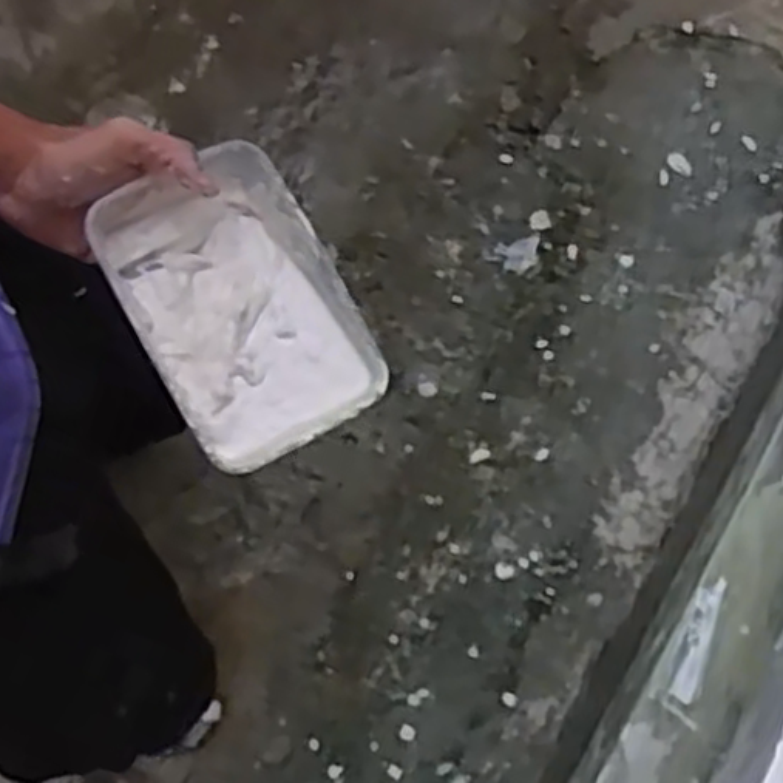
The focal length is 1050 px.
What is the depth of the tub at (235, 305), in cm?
58.8
